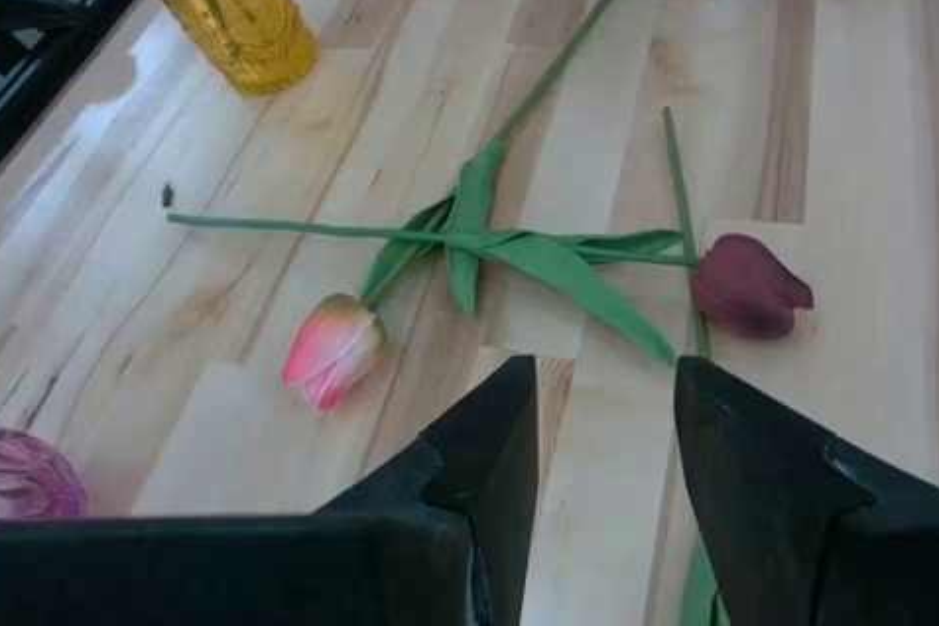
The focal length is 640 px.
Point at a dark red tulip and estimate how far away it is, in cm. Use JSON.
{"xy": [751, 286], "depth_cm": 24.4}
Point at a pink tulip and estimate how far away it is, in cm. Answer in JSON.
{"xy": [333, 351], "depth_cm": 26.1}
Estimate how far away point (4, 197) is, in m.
0.393
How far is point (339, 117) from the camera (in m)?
0.376
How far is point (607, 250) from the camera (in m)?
0.283
